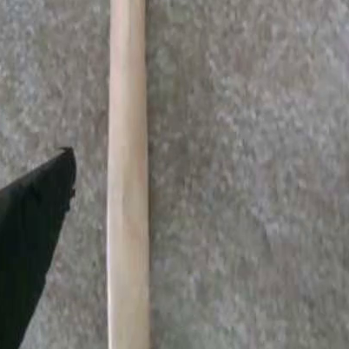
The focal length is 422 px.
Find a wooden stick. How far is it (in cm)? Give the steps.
Position in the image: (129, 201)
Edge pixels: (108, 146), (147, 146)
Span in pixels = 147 - 108 = 39 px
True span ~ 1.5 cm
Depth = focal length * true span / span in pixels = 422 * 1.5 / 39 = 16.2 cm
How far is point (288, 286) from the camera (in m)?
0.149
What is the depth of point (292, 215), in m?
0.148
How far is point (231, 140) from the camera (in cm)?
15.6
